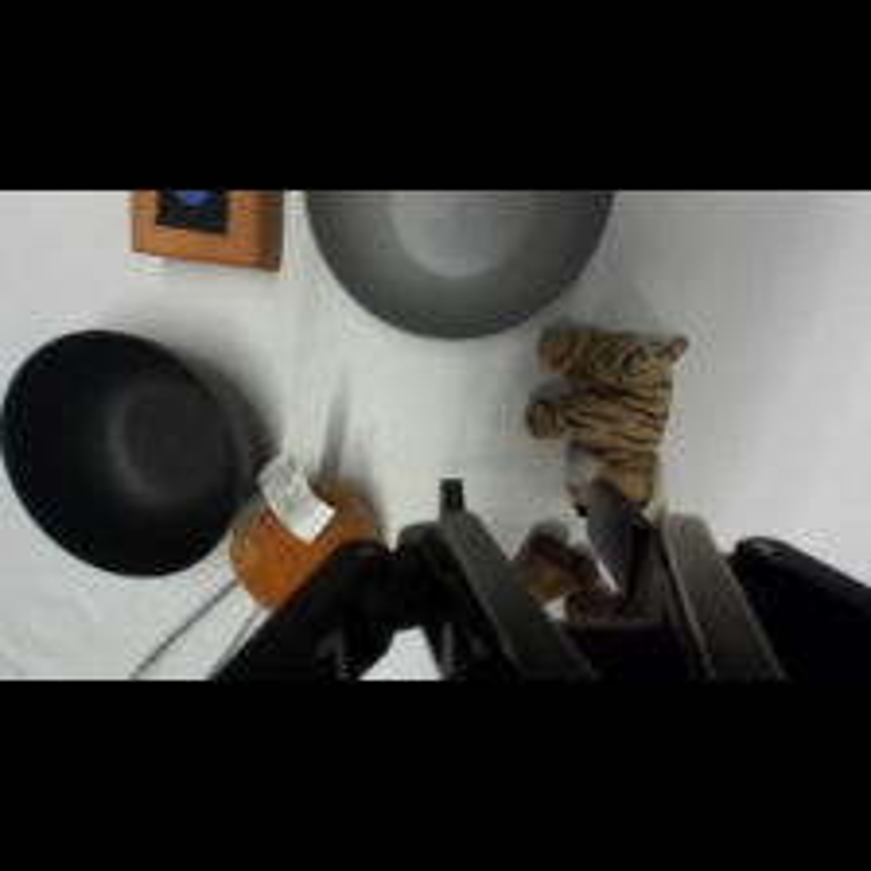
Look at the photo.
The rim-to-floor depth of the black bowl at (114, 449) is 6 cm.
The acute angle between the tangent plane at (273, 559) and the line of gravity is 82 degrees.
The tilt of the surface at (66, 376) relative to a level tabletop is 64 degrees.
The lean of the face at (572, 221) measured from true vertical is 30 degrees.
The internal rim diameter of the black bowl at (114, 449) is 16 cm.
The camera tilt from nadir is 14 degrees.
